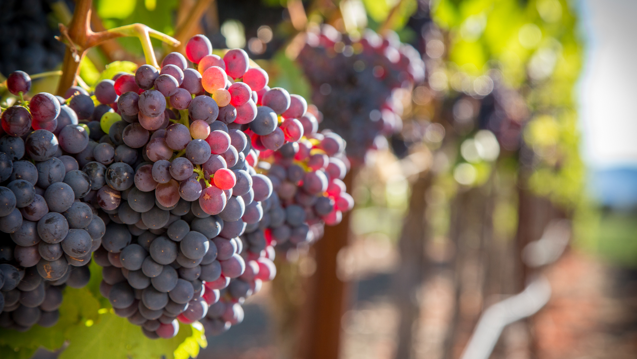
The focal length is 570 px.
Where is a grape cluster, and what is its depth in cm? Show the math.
Position in the image: (360, 83)
Edges: (329, 25), (380, 146)
Size in the image = sqrt((380 - 329)^2 + (146 - 25)^2) = 131 px
True size: about 16.0 cm
Distance = focal length * true size / size in the image = 570 * 16.0 / 131 = 69.6 cm
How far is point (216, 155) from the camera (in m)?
0.384
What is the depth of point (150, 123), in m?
0.375
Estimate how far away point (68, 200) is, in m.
0.375
